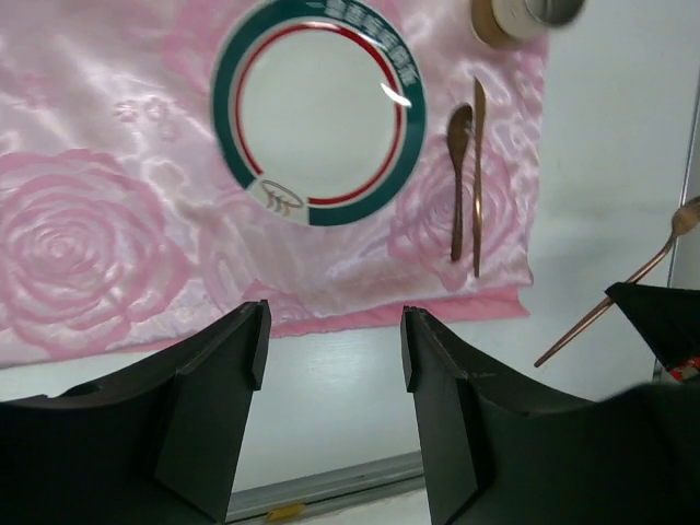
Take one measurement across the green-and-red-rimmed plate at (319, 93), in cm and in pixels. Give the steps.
Physical size ≈ 19.5 cm
Edge pixels: (213, 113), (426, 113)
Apparent size = 426 − 213 = 213 px
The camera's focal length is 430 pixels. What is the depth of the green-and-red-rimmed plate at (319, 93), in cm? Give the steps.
Depth = focal length × physical size / apparent size = 430 × 19.5 / 213 = 39.4 cm
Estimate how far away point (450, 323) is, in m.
0.48
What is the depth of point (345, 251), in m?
0.42
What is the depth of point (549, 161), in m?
0.50
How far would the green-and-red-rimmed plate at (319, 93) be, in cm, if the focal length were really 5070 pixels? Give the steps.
Depth = focal length × physical size / apparent size = 5070 × 19.5 / 213 = 464.2 cm
